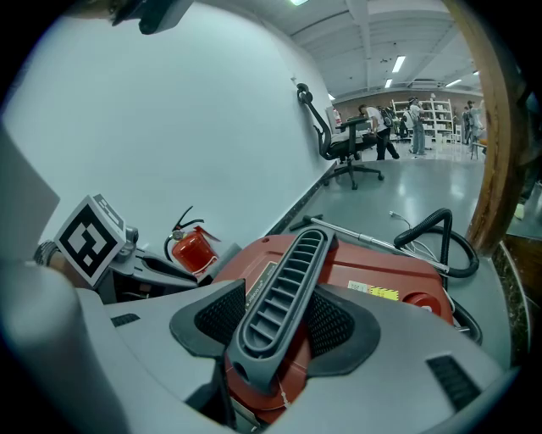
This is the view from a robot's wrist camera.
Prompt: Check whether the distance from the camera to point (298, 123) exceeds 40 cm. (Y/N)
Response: Y

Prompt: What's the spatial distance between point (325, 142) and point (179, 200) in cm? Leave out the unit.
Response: 126.4

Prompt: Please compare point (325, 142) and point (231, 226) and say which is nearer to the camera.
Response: point (231, 226)

